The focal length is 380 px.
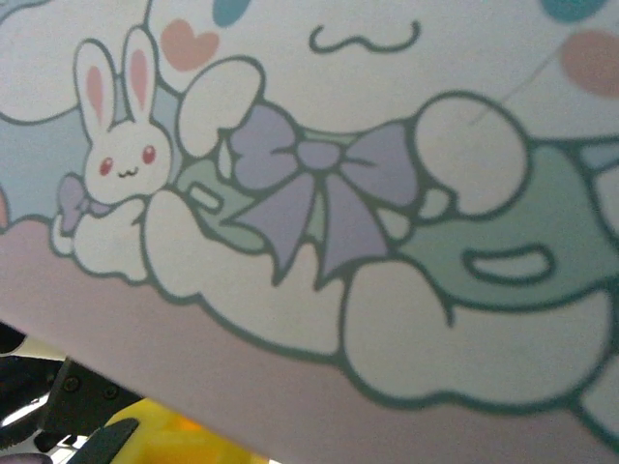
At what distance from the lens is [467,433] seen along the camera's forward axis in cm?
5.1

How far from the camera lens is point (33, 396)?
147mm
